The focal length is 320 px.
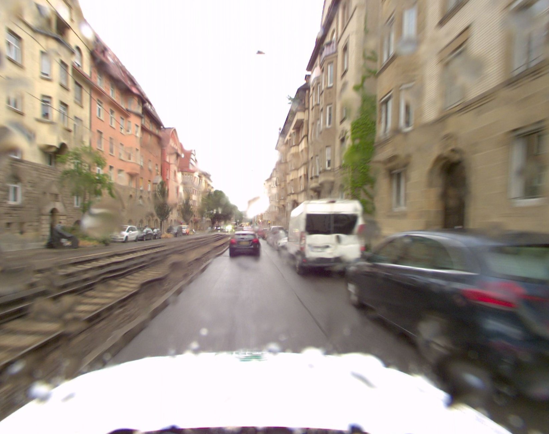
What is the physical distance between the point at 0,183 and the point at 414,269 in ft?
81.9

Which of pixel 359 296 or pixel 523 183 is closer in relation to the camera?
pixel 359 296

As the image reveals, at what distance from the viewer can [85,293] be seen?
721 cm

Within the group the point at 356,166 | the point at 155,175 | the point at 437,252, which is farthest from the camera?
the point at 155,175

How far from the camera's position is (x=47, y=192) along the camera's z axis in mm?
23869

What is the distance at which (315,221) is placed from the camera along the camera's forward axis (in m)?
10.6

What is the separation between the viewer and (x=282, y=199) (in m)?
60.1

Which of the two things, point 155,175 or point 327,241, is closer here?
point 327,241

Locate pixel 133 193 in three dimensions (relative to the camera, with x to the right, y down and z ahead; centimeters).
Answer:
(-2008, -329, 4366)

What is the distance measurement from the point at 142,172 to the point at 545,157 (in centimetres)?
4767

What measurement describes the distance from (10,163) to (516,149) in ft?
87.2

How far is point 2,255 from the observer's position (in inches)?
575

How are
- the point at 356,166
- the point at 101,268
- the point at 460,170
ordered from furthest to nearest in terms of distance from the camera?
the point at 356,166 → the point at 460,170 → the point at 101,268

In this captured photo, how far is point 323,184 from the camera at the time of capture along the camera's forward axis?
26.9 metres

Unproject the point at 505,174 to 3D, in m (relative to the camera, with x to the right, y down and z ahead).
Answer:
(5.94, -1.07, 9.35)

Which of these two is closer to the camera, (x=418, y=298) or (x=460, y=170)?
(x=418, y=298)

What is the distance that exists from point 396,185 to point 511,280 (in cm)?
1372

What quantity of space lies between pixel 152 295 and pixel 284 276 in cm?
474

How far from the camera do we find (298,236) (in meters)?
10.9

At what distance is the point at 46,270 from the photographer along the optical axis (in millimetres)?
10328

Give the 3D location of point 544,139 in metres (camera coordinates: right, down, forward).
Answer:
(5.99, -1.69, 8.20)

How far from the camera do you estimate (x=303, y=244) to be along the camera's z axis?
1063cm

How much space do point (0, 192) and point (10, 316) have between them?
65.5 ft
